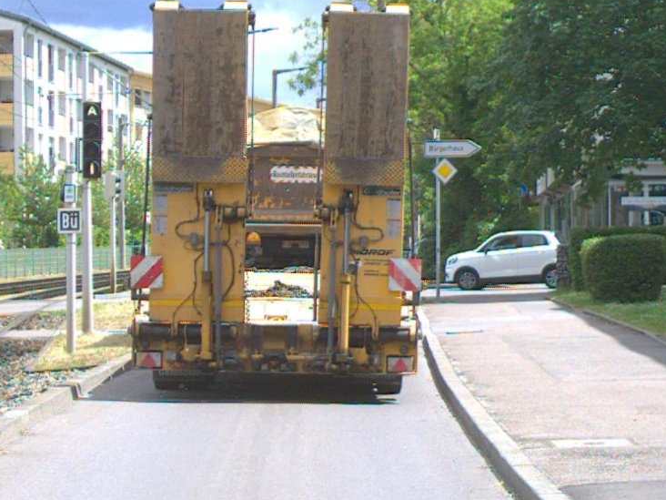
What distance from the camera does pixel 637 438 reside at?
20726 millimetres

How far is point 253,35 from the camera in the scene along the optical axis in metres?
26.9

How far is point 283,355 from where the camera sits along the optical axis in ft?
89.3

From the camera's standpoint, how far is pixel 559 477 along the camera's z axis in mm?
17658

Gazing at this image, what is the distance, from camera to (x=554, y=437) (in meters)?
21.1

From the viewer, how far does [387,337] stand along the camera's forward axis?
27126 mm

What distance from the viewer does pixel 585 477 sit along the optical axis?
58.5 feet

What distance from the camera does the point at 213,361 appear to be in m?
27.2
